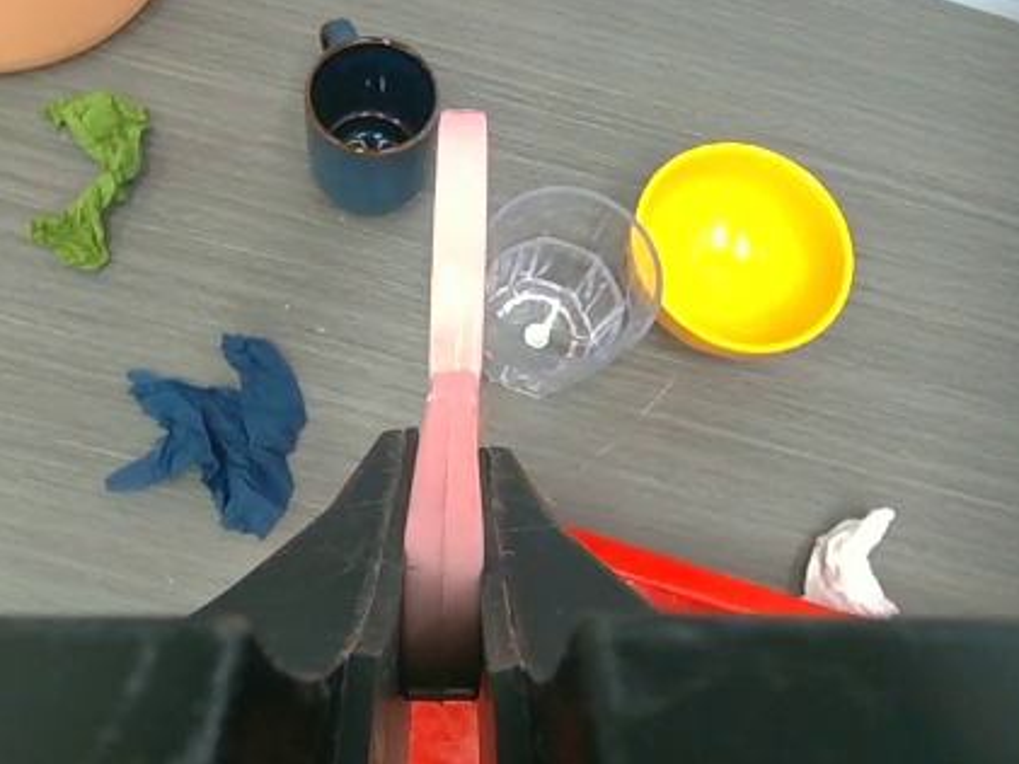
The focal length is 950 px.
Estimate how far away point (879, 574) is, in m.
0.477
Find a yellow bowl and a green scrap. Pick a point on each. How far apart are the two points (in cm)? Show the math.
Yellow bowl: at (753, 240), depth ≈ 50.4 cm
Green scrap: at (107, 124), depth ≈ 49.0 cm
Difference in the image plane ≈ 34.4 cm
Depth difference = 50.4 - 49.0 = 1.4 cm
Total distance = √(difference in the image plane² + depth difference²) = √(34.4² + 1.4²) = 34.4 cm
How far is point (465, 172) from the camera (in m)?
0.174
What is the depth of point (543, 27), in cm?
55.7
